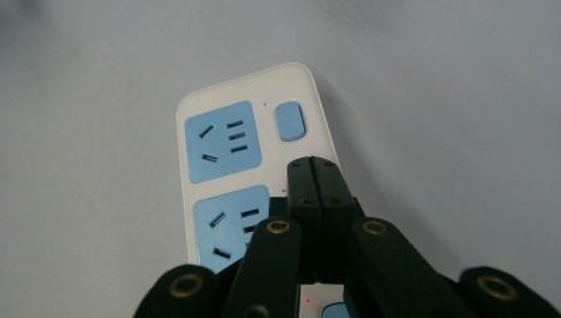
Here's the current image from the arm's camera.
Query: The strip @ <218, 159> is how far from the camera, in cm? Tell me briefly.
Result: The camera is separated from the strip @ <218, 159> by 12.8 cm.
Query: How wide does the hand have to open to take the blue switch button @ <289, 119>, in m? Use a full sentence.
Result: The real width of the blue switch button @ <289, 119> is roughly 0.011 m.
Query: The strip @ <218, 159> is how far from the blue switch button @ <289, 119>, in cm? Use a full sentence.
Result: A string stretched from the blue switch button @ <289, 119> to the strip @ <218, 159> would measure 3.6 cm.
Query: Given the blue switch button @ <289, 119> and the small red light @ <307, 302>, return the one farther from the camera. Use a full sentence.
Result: Measured from the camera, the farther of the blue switch button @ <289, 119> and the small red light @ <307, 302> is the blue switch button.
